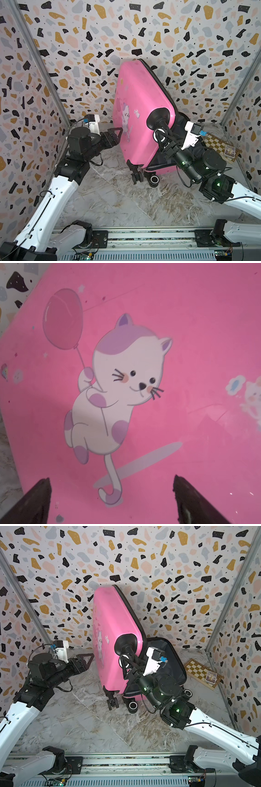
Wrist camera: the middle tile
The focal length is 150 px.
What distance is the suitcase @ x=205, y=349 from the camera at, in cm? 13.5 centimetres
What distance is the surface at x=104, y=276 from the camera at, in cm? 16.9 centimetres
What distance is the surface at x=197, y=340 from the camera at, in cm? 13.6 centimetres
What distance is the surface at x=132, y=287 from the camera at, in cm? 15.7 centimetres
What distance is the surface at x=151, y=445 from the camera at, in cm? 15.3 centimetres
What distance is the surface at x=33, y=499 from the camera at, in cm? 6.8 centimetres
